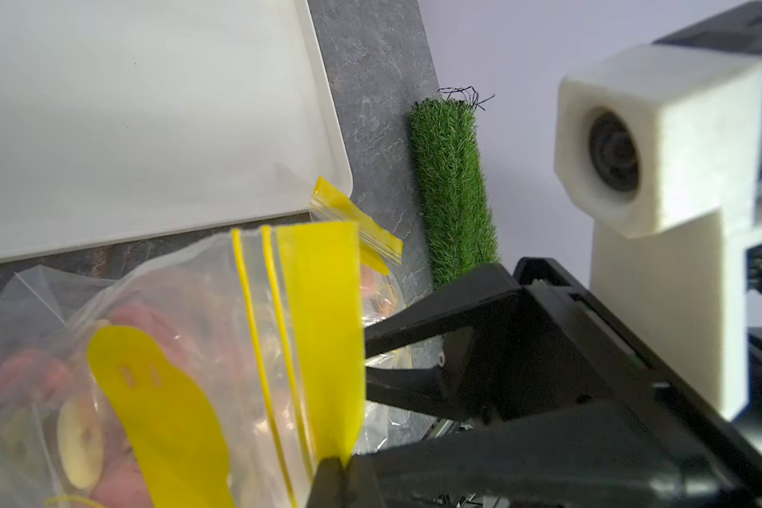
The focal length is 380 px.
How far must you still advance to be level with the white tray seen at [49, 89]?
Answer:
Something like 0.176 m.
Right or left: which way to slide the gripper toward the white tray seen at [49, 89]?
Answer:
Hmm, left.
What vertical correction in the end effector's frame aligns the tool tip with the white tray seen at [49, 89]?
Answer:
Move 0.073 m up.
